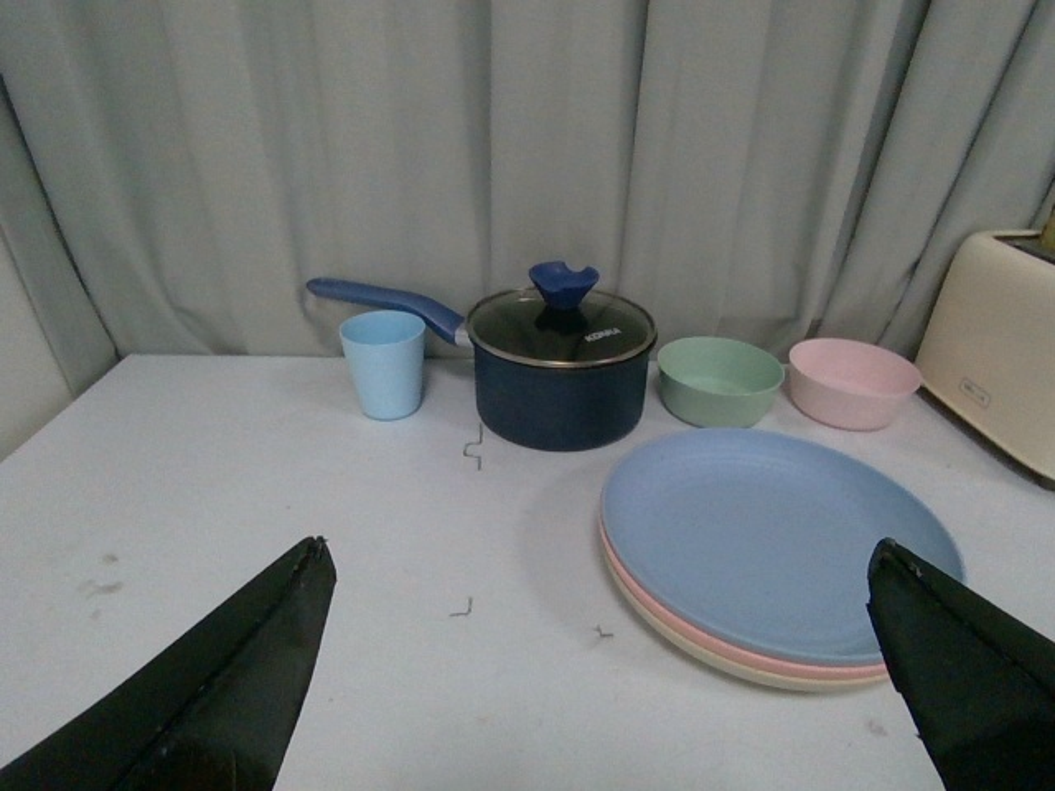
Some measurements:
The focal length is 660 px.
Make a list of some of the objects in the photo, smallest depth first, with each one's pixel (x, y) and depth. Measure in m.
- pink plate: [752, 666]; 0.355 m
- blue plate: [764, 542]; 0.465 m
- dark blue saucepan: [495, 365]; 0.547 m
- glass pot lid: [604, 328]; 0.562 m
- light blue cup: [383, 350]; 0.565 m
- cream toaster: [986, 351]; 0.589 m
- gray curtain: [773, 173]; 0.606 m
- green bowl: [704, 381]; 0.681 m
- pink bowl: [838, 383]; 0.682 m

